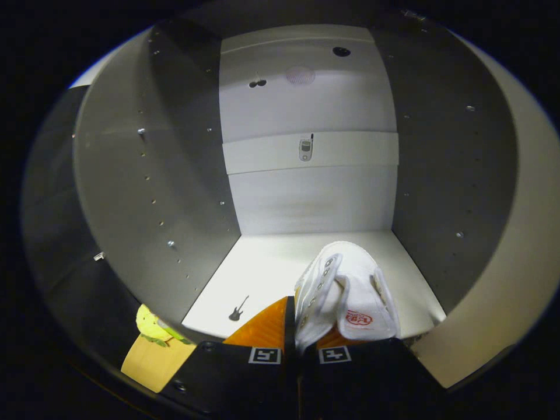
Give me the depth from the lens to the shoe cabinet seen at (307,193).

roughly 37.7 cm

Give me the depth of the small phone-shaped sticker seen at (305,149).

roughly 34.6 cm

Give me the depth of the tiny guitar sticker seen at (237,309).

roughly 21.8 cm

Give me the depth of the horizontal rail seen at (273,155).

roughly 35.9 cm

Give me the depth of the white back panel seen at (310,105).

roughly 31.3 cm

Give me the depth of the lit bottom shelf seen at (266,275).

roughly 28.6 cm

